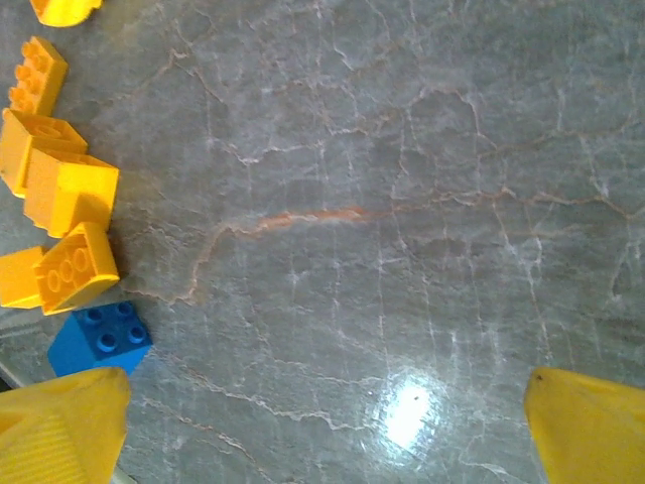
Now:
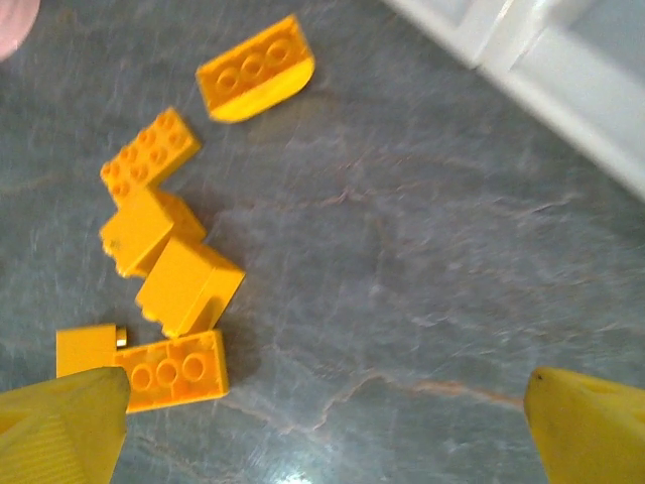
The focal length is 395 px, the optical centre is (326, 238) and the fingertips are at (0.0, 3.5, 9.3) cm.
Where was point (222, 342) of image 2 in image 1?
[102, 234]
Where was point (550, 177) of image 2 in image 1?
out of view
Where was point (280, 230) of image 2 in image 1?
[134, 116]
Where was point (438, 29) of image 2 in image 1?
out of view
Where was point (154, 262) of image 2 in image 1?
[27, 176]
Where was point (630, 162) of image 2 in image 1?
out of view
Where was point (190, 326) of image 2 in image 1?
[69, 224]
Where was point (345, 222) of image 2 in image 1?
[176, 85]
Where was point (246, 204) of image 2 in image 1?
[107, 103]
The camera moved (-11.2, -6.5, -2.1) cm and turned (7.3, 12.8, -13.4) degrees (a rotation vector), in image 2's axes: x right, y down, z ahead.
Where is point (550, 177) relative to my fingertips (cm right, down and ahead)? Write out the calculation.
In image 1: out of view, so can't triangulate
Estimated depth ≈ 18.5 cm
Right of the camera = (x - centre x) × depth / focal length = (550 - 326) × 18.5 / 395 = 10.5 cm
Down from the camera = (y - centre y) × depth / focal length = (177 - 238) × 18.5 / 395 = -2.9 cm
From the fingertips = (right, down, depth) - fingertips = (10.5, -2.9, 18.5) - (0.0, 3.5, 9.3) = (10.5, -6.4, 9.2) cm
Between the fingers? no
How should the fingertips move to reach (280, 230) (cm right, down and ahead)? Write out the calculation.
In image 1: (134, 116)
Lens distortion: small
Corrected for the turn = (134, 116) rotated by (-7.3, -12.8, 13.4) degrees = (55, 101)
Disparity in x = 55 - 280 = -225 px
Pixels from centre = 55 - 326 = -271 px
Depth = (focal length × move right - pixels from centre × move ahead) / disparity = (395 × (-11.2) - (-271) × (-2.1)) / (-225) = (-4424 - 569.1) / (-225) = -4993.1 / (-225) = 22.2 cm
Right of the camera = (x - centre x) × depth / focal length = (280 - 326) × 22.2 / 395 = -2.6 cm
Down from the camera = (y - centre y) × depth / focal length = (230 - 238) × 22.2 / 395 = -0.4 cm
From the fingertips = (right, down, depth) - fingertips = (-2.6, -0.4, 22.2) - (0.0, 3.5, 9.3) = (-2.6, -3.9, 12.9) cm
Between the fingers? no
